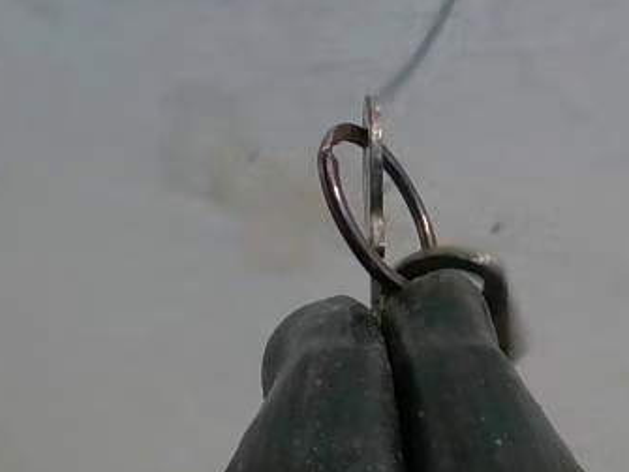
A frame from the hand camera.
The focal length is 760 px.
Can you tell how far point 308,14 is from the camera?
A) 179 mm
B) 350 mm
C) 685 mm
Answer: B) 350 mm
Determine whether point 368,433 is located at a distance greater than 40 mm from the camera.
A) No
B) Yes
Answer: B) Yes
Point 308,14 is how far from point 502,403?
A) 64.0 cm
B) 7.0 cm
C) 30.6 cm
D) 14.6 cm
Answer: C) 30.6 cm
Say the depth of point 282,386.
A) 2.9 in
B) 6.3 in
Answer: A) 2.9 in
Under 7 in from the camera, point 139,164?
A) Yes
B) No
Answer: B) No
